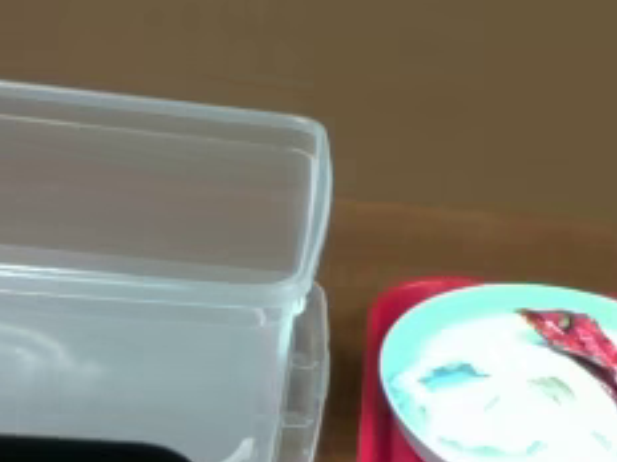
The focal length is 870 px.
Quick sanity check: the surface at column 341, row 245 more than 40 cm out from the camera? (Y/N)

Y

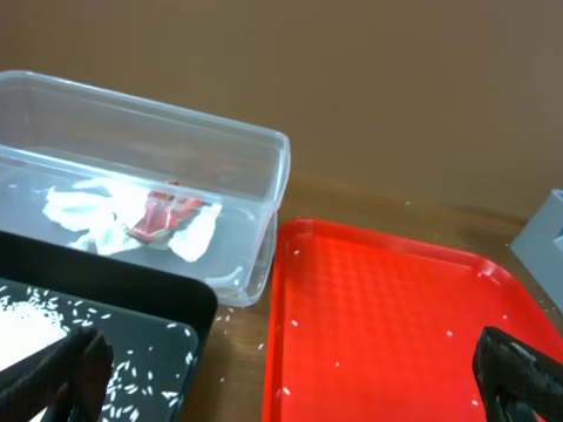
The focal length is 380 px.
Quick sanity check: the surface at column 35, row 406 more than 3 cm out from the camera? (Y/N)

Y

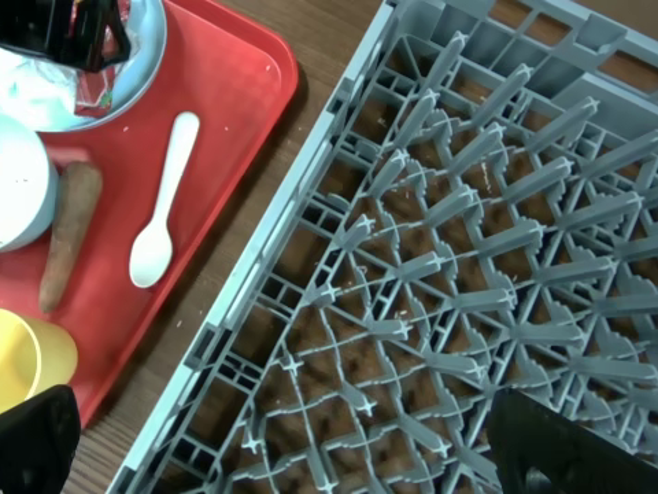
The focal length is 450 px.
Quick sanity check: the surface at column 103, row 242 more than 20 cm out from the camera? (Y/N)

Y

